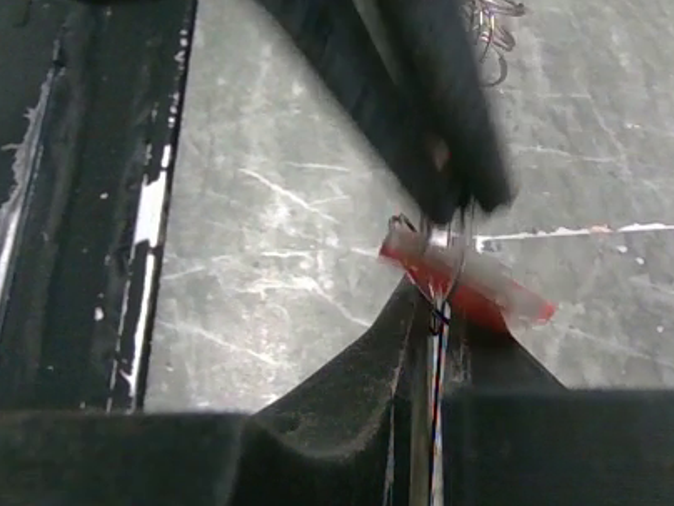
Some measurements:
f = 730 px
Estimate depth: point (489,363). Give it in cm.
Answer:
around 9.5 centimetres
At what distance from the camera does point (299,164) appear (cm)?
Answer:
around 33.0 centimetres
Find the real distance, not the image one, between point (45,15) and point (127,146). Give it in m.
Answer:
around 0.091 metres
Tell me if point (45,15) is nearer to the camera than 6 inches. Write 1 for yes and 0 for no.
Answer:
0
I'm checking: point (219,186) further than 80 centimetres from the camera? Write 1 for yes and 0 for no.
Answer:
0
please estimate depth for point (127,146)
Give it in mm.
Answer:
around 350 millimetres
